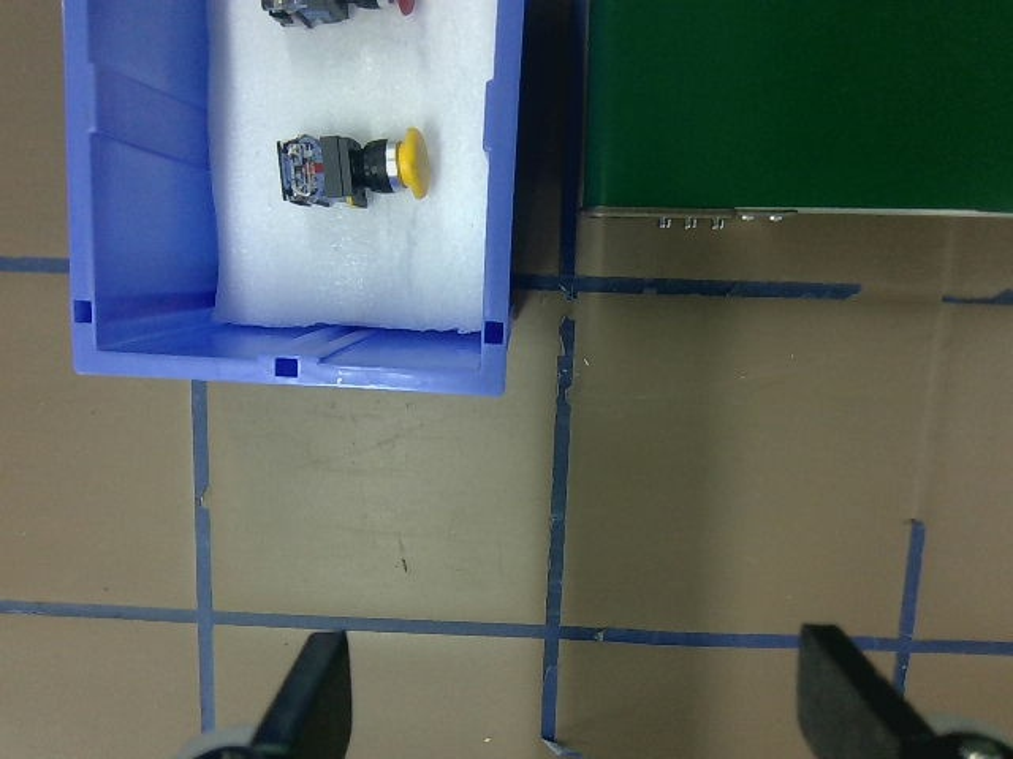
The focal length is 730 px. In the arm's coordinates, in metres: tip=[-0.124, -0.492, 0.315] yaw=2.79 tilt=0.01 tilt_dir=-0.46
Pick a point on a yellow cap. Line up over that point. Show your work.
Yellow cap: pixel (413, 157)
Where the gripper would land: (540, 414)
Gap right in the picture ≈ -0.068 m
Gap up in the picture ≈ 0.154 m
Picture right, in the arm's axes = (cos(yaw), sin(yaw)) = (cos(2.79), sin(2.79)) = (-0.939, 0.344)
Picture up, in the arm's axes = (-sin(yaw), cos(yaw)) = (-0.344, -0.939)
Move = gap right × picture right + gap up × picture up = -0.068 × (-0.939, 0.344) + 0.154 × (-0.344, -0.939) = (0.011, -0.168) m
New position = tip + move = (-0.124, -0.492) + (0.011, -0.168) = (-0.113, -0.660) m
Distance to move = √(0.011² + (-0.168)²) = 0.168 m
Lined up before moving (within 0.02 m)? 0.168 ≥ 0.02, so no
